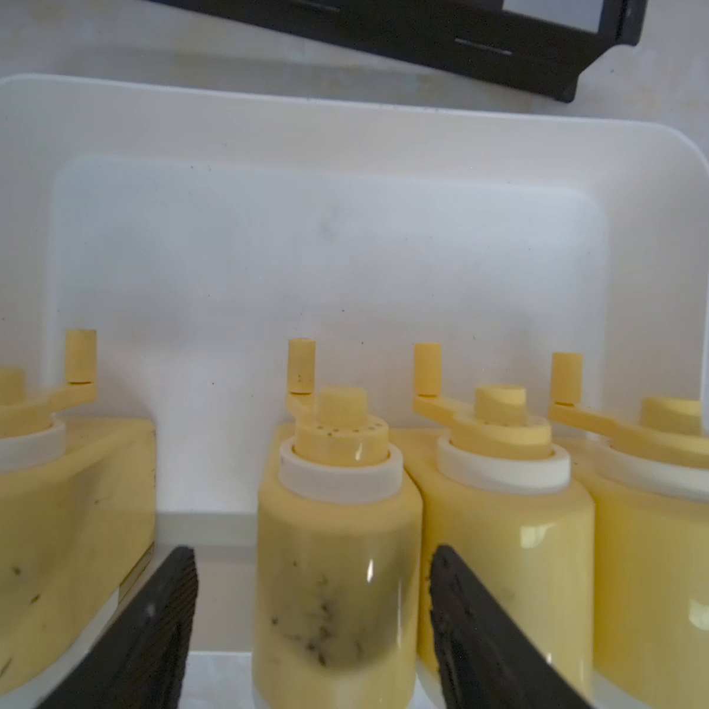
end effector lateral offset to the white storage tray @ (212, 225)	left 4.5 centimetres
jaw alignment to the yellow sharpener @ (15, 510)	left 7.5 centimetres / up 0.9 centimetres
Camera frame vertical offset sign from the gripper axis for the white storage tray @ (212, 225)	up
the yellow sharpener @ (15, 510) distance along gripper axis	0.9 centimetres
